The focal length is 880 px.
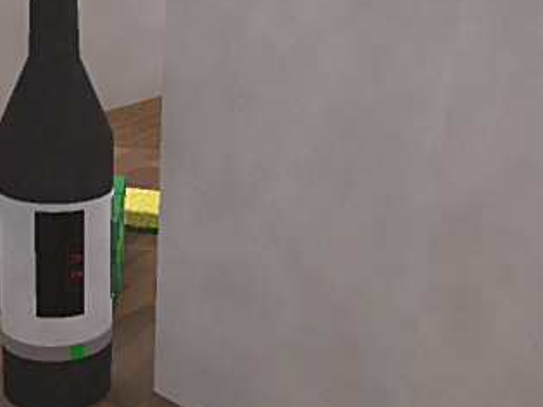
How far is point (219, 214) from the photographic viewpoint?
54.8 cm

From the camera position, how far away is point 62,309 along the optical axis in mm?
568

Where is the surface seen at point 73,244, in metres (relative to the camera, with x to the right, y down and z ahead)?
(-0.127, 0.026, 0.557)

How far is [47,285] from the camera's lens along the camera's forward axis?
1.839ft

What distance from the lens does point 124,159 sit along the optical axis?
1.19 meters

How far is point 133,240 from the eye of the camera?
907 mm

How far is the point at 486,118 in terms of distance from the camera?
0.41 meters

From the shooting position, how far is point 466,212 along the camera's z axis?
1.410 feet

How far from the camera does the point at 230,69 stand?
0.52m
